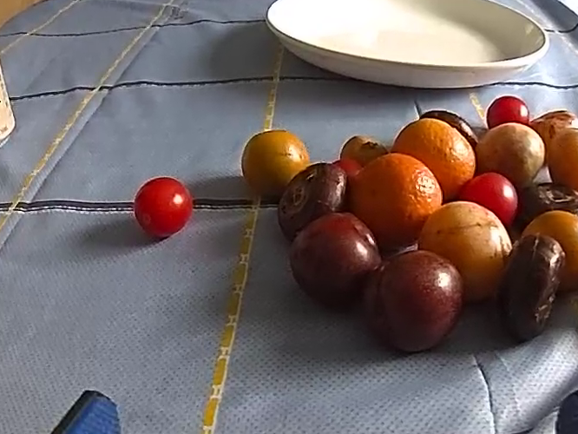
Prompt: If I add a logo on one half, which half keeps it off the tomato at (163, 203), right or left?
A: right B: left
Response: A: right

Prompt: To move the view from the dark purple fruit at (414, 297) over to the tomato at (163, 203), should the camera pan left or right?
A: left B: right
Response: A: left

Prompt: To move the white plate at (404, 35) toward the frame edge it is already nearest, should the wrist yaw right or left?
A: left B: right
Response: A: left

